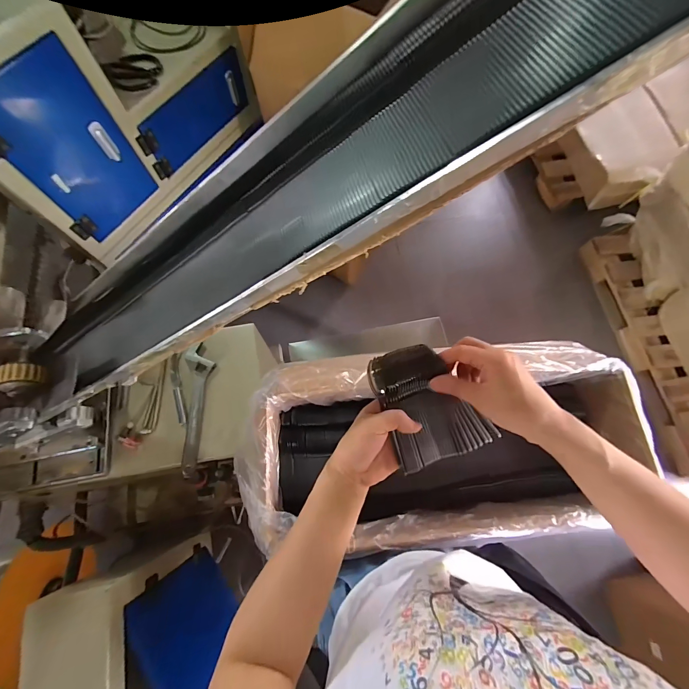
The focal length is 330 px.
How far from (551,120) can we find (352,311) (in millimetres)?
1460

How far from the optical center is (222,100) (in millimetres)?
937

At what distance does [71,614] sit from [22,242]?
1173 mm

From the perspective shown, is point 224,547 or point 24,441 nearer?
point 24,441

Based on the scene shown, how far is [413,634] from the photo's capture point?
230mm

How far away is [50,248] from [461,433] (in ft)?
5.205

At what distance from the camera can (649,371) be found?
4.649 feet

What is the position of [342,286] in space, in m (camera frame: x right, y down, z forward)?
(-0.011, -0.287, 1.624)

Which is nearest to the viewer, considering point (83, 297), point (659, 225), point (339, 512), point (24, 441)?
point (339, 512)

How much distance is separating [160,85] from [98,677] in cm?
123.4

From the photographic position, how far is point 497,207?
1.820 meters

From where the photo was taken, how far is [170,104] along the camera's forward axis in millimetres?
841

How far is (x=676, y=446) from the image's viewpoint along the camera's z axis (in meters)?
1.376

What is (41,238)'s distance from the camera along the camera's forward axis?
121.1 centimetres

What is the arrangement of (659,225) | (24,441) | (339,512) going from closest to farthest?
1. (339,512)
2. (24,441)
3. (659,225)

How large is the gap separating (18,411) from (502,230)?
79.71 inches

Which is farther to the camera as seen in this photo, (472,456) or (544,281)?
(544,281)

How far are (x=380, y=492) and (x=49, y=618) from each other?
0.641 meters

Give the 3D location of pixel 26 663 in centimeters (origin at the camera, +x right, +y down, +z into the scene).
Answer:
(-56.6, 56.7, 58.8)

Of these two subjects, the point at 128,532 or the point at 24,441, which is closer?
the point at 24,441

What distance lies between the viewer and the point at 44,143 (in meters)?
0.663

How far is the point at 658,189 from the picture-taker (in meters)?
1.338

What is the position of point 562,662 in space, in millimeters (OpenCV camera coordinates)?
(135, 198, 205)
